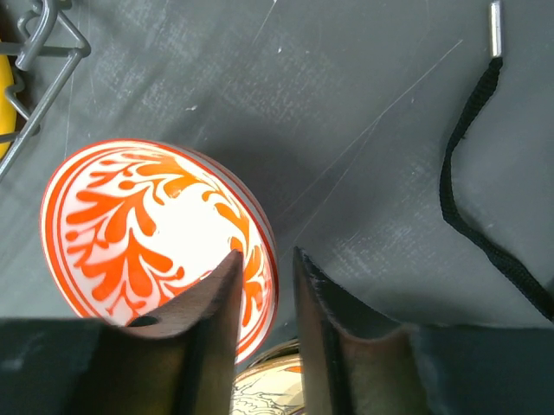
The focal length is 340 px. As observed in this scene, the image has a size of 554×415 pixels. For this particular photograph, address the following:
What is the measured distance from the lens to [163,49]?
171 millimetres

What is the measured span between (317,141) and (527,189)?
0.098 m

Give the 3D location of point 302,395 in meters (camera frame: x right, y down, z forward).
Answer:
(0.015, 0.109, 0.198)

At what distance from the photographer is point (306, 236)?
0.617ft

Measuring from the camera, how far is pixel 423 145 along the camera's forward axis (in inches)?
6.15

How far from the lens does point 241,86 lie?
0.168 meters

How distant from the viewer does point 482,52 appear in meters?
0.138

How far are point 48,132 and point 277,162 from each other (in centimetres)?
14.6

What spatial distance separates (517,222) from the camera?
0.158 metres

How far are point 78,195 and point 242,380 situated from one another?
0.434 feet

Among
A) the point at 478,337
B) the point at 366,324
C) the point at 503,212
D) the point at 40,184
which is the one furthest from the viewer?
the point at 40,184

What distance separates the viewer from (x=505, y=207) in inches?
6.17

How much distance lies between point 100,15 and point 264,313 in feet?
0.558

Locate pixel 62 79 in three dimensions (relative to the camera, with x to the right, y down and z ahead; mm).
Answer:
(-98, -60, 153)

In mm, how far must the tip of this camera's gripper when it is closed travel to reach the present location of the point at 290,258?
49

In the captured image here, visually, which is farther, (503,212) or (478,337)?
(503,212)

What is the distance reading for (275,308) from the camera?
13.7 cm

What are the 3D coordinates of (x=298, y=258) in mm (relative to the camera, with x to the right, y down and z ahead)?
(9, 20, 140)

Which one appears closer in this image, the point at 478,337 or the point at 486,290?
the point at 478,337

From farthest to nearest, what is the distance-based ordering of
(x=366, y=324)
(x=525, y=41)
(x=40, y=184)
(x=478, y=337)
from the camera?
1. (x=40, y=184)
2. (x=525, y=41)
3. (x=366, y=324)
4. (x=478, y=337)

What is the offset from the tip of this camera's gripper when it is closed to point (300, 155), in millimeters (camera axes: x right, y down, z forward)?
(16, -48, 24)

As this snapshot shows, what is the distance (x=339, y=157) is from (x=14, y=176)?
217 mm

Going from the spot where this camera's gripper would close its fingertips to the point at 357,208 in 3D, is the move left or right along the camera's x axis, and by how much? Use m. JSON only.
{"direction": "right", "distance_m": 0.045}

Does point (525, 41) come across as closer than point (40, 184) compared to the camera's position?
Yes

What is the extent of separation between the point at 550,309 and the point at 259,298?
143mm

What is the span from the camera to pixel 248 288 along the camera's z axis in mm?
168

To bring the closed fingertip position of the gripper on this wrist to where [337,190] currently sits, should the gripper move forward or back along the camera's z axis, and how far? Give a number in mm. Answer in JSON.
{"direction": "forward", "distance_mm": 25}
